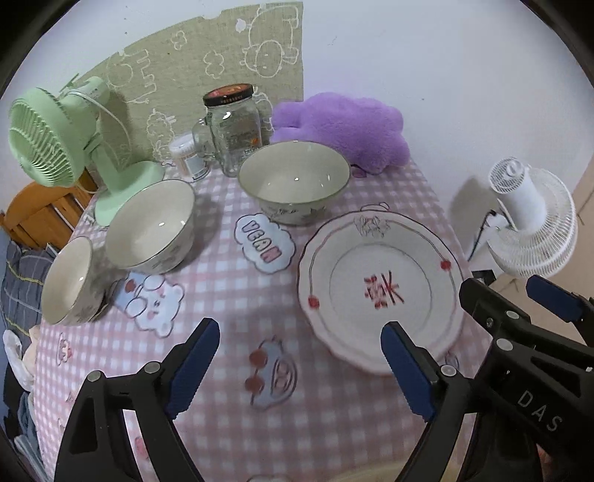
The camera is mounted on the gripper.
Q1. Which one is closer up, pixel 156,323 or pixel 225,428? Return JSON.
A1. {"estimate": "pixel 225,428"}

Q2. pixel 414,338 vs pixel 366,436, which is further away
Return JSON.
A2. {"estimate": "pixel 414,338"}

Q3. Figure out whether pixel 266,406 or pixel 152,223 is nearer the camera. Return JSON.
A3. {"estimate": "pixel 266,406"}

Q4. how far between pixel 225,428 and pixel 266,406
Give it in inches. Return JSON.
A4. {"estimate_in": 1.9}

